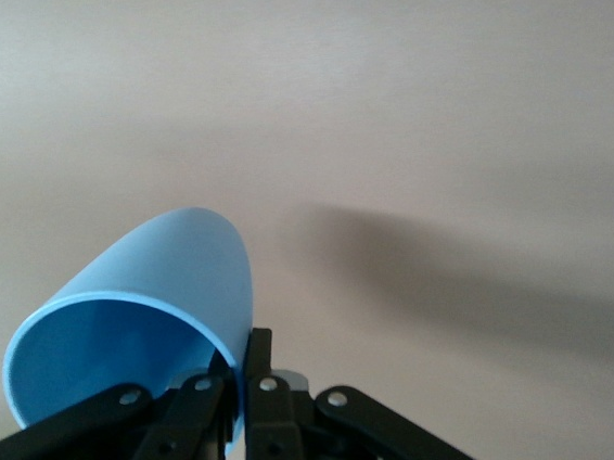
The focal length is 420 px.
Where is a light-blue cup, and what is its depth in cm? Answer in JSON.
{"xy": [144, 316], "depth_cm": 20.5}
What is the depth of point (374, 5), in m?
0.275
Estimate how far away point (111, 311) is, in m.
0.188
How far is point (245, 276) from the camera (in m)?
0.177
